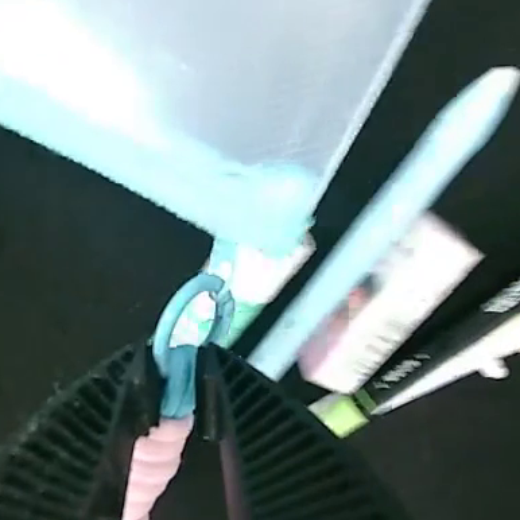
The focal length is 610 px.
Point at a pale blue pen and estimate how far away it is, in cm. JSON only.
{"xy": [466, 123], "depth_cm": 16.8}
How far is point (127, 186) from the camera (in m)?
0.184
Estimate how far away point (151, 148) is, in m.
0.178
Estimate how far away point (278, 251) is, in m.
0.187
